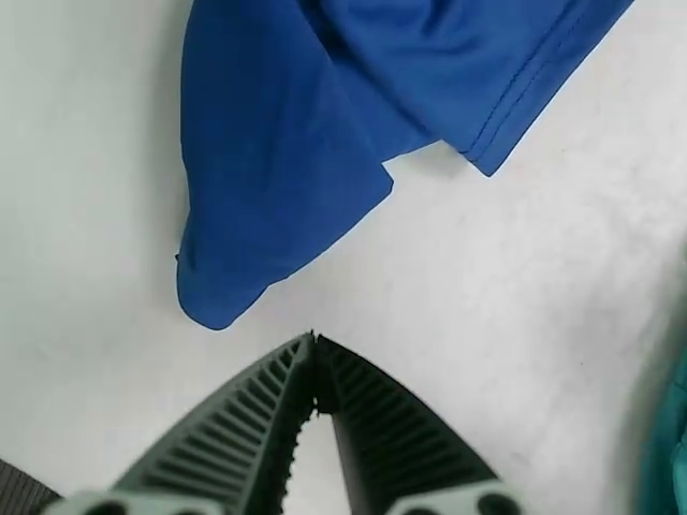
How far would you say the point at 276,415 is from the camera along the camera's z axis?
98mm

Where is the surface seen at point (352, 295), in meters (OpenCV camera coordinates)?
(0.003, 0.019, 0.238)

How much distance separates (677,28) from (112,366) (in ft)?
1.031

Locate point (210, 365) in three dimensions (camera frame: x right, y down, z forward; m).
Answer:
(-0.070, 0.056, 0.254)

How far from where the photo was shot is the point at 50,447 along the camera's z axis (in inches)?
10.75

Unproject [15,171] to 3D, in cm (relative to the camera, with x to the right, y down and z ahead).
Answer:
(-17.4, -4.6, 25.7)

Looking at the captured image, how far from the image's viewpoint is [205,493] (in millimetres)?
79

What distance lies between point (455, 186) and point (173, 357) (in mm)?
169

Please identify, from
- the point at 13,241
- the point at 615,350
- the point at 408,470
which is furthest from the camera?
the point at 13,241

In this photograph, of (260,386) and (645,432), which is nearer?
(260,386)

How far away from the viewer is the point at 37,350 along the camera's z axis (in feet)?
0.877

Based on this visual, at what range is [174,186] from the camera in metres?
0.245

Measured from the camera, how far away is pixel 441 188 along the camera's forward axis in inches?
8.90

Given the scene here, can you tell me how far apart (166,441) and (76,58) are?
23.0 cm

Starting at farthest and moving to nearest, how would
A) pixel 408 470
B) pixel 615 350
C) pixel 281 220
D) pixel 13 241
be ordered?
pixel 13 241
pixel 615 350
pixel 281 220
pixel 408 470

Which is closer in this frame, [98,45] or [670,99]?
[670,99]

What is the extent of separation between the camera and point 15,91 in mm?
251

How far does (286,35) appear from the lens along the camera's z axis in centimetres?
17.9

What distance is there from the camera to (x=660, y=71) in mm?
207

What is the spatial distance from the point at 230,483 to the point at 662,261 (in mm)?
212

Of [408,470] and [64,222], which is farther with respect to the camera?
[64,222]

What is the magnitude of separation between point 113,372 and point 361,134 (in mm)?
189

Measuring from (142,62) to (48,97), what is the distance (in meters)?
0.054
